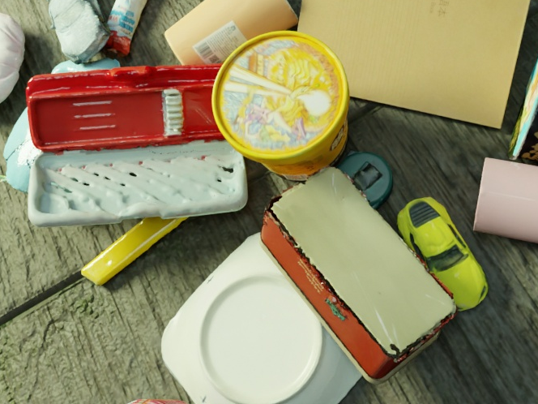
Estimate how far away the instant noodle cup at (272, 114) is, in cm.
68.0
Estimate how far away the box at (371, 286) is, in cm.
62.6
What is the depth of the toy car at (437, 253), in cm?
65.1
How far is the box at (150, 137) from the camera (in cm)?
70.8
